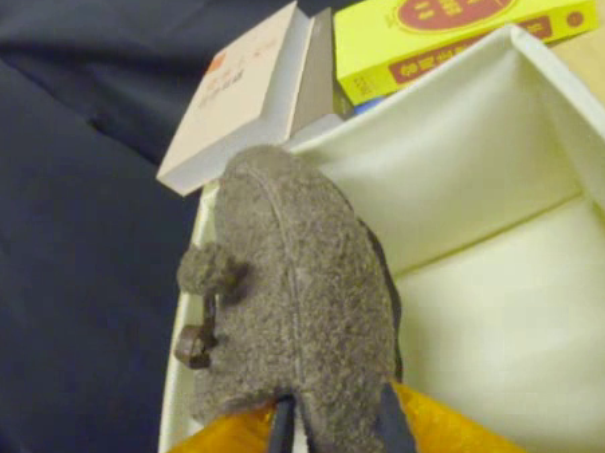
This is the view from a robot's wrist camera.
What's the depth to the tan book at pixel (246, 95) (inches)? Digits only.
16.3
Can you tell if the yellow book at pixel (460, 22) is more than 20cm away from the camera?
Yes.
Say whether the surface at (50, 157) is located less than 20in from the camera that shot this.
No.
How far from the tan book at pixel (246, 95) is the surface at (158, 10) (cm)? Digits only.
43.4
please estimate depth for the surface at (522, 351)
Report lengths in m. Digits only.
0.219
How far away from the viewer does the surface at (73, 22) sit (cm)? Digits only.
66.8
